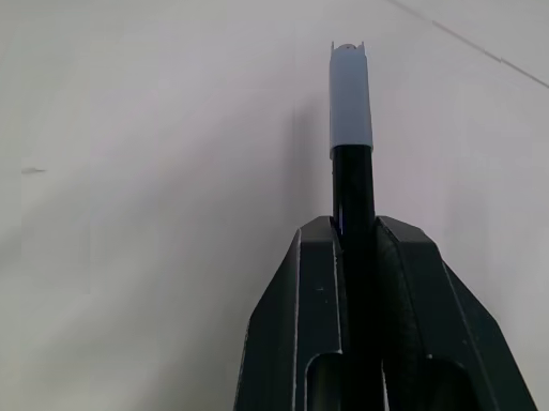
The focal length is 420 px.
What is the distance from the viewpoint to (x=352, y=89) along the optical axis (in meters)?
0.102

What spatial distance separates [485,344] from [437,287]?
1.0 centimetres

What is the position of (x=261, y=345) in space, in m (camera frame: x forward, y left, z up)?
(0.060, 0.002, -0.020)

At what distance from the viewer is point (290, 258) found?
73 mm

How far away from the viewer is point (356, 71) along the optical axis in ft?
0.341

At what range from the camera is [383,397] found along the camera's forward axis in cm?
7.0

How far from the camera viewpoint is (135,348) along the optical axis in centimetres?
12.3

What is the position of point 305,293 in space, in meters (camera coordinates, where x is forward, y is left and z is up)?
(0.064, -0.005, -0.013)

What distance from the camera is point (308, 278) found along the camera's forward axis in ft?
0.217

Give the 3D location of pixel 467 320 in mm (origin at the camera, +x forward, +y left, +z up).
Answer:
(61, -28, -17)

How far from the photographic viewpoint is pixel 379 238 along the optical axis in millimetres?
83

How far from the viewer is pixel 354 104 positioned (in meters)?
0.101

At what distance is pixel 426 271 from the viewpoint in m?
0.066
